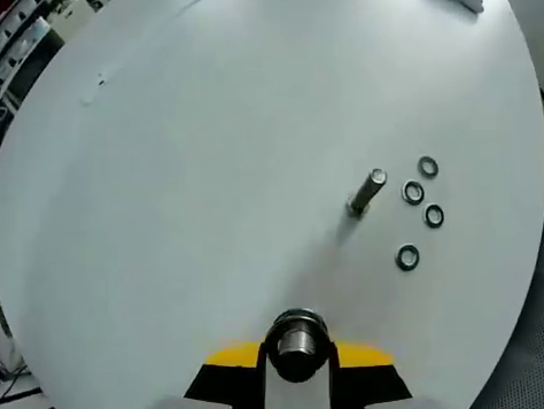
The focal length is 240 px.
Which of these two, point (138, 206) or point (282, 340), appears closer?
point (282, 340)

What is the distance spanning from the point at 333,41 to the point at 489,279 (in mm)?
278

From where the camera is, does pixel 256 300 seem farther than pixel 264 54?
No

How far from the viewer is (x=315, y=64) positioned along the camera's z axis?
20.7cm

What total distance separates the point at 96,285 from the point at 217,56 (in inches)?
10.43

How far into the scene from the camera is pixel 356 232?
16.2cm

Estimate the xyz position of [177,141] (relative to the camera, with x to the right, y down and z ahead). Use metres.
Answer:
(-0.086, -0.058, 0.203)

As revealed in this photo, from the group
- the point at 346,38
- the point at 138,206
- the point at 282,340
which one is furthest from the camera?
the point at 346,38

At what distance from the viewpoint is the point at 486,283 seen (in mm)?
134

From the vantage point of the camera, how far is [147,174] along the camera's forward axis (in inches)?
7.84

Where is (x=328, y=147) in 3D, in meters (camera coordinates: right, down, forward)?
(0.043, -0.045, 0.181)

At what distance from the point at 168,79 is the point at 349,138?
0.206m

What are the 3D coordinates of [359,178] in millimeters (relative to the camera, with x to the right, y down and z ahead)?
(65, -20, 172)

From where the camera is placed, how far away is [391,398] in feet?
0.157

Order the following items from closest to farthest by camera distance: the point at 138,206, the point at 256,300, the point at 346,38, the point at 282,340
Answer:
1. the point at 282,340
2. the point at 256,300
3. the point at 138,206
4. the point at 346,38

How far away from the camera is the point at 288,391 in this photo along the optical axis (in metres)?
0.138

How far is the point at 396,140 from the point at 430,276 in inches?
4.38

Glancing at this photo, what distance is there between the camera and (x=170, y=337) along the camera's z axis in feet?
0.524

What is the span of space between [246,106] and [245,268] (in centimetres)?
13.7

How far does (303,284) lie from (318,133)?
116mm

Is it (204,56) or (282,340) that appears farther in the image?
(204,56)

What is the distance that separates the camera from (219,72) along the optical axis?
0.721 feet

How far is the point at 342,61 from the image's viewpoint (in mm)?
205
